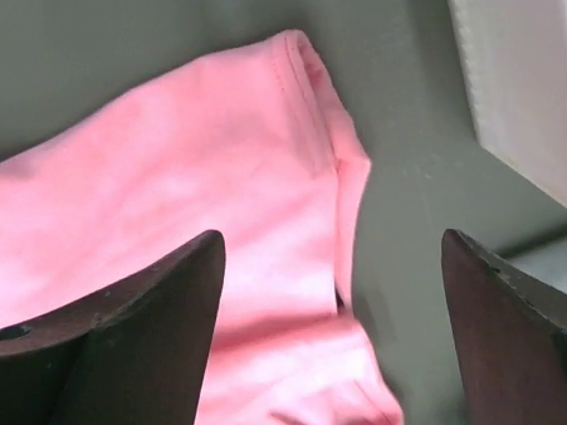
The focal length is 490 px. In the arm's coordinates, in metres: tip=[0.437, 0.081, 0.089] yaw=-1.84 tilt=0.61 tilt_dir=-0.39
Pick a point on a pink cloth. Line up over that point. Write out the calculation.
Pink cloth: pixel (236, 143)
Going straight down, the gripper lands at: (321, 178)
Gap right in the image ≈ -0.034 m
Gap up in the image ≈ 0.015 m
Image right, in the arm's axes = (cos(yaw), sin(yaw)) = (cos(-1.84), sin(-1.84)) = (-0.266, -0.964)
Image up, in the arm's axes = (-sin(yaw), cos(yaw)) = (0.964, -0.266)
Move = gap right * image right + gap up * image up = -0.034 * (-0.266, -0.964) + 0.015 * (0.964, -0.266) = (0.024, 0.029) m
Goal = tip + move = (0.437, 0.081) + (0.024, 0.029) = (0.461, 0.110) m
Distance to move = sqrt(0.024^2 + 0.029^2) = 0.038 m
Lined up already (within 0.02 m)? 0.038 >= 0.02, so no
